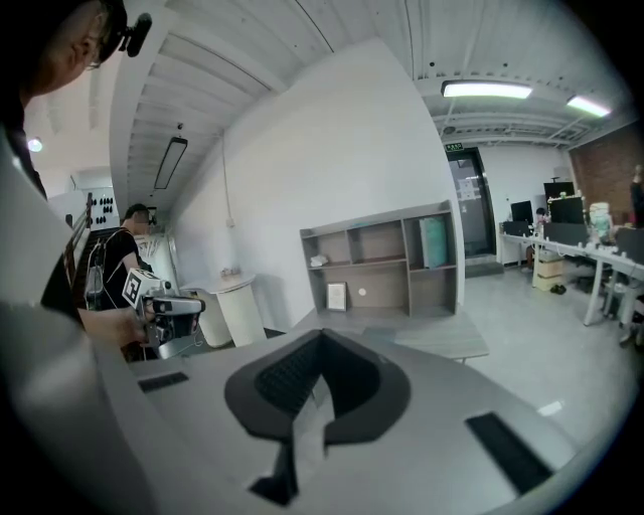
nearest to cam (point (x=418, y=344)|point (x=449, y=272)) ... point (x=418, y=344)
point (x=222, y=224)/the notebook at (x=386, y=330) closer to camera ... notebook at (x=386, y=330)
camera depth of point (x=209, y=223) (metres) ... 1.814
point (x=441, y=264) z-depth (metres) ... 0.690
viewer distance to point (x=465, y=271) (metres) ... 0.727
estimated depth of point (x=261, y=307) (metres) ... 1.551
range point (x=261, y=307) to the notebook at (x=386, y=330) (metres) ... 1.334
